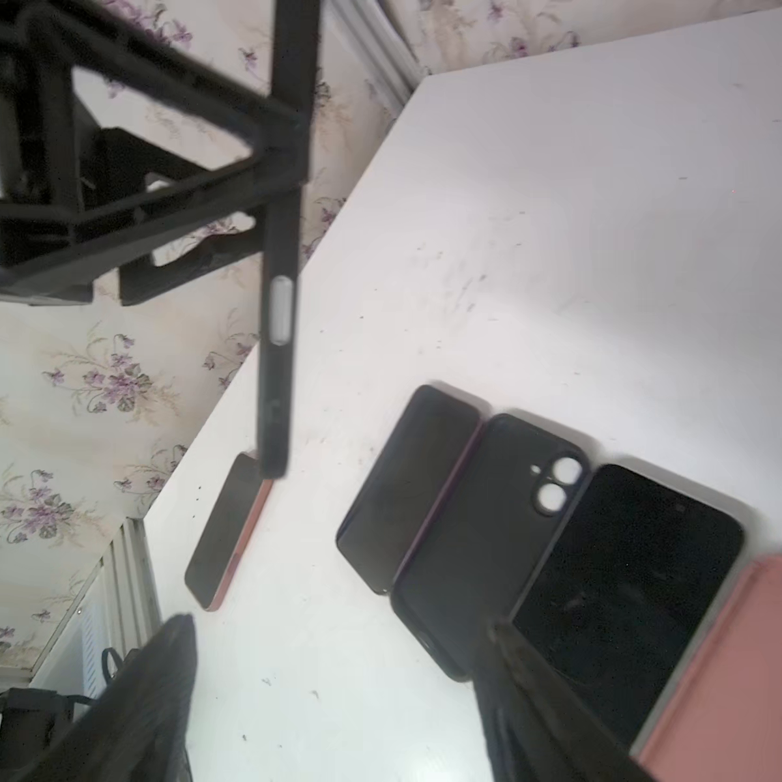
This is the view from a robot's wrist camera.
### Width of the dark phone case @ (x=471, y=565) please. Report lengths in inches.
Best guess: 2.6 in.

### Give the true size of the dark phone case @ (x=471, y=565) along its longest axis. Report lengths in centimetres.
15.0 cm.

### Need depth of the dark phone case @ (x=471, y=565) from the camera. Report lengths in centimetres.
It's 28.0 cm away.

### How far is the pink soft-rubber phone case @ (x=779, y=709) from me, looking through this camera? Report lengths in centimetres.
I'd estimate 17.7 cm.

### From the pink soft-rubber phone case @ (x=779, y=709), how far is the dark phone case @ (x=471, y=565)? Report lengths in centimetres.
roughly 13.9 cm

